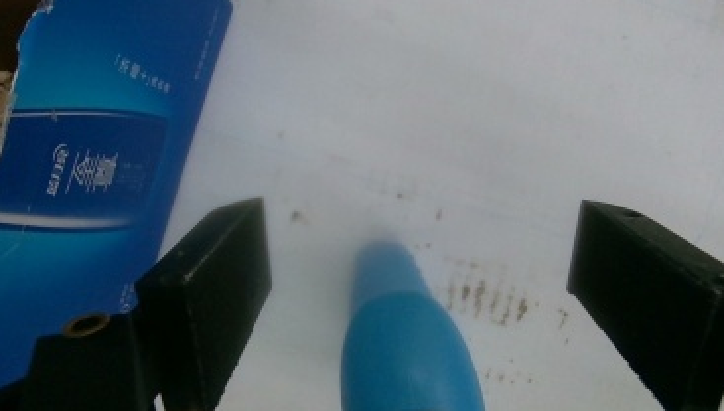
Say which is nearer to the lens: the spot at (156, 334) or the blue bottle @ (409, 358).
the spot at (156, 334)
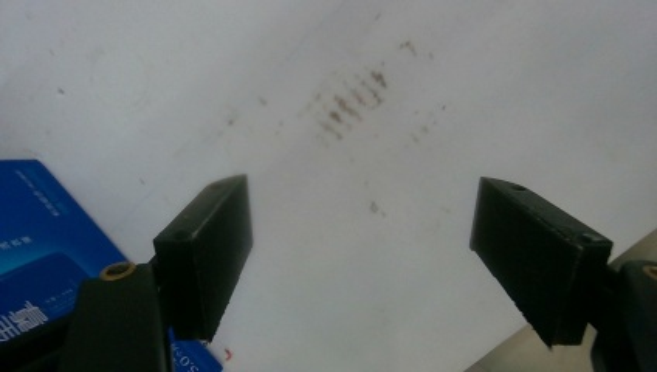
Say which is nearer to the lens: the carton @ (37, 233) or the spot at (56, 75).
the carton @ (37, 233)
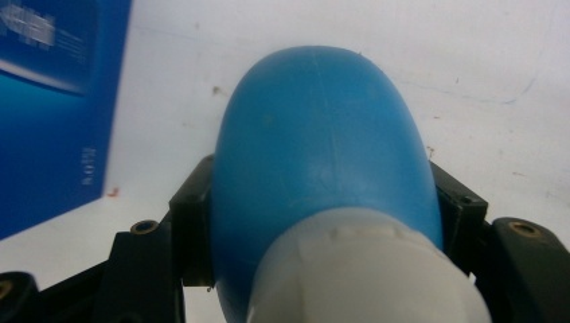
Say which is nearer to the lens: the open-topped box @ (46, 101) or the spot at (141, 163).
the open-topped box @ (46, 101)
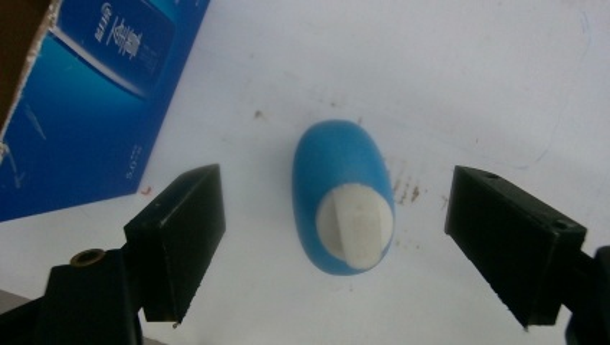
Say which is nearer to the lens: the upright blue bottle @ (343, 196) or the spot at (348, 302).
the upright blue bottle @ (343, 196)
